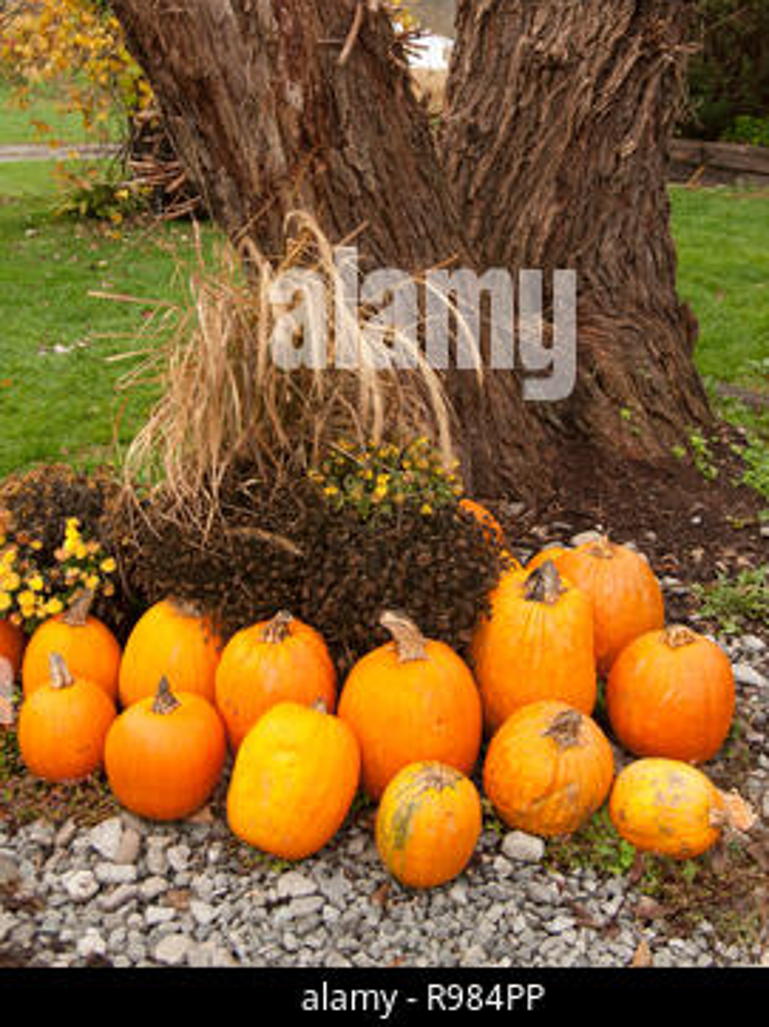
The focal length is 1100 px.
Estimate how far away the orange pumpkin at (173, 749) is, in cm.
229.1
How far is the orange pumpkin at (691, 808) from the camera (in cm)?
222.3
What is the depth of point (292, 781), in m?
2.18
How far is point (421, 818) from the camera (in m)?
2.10
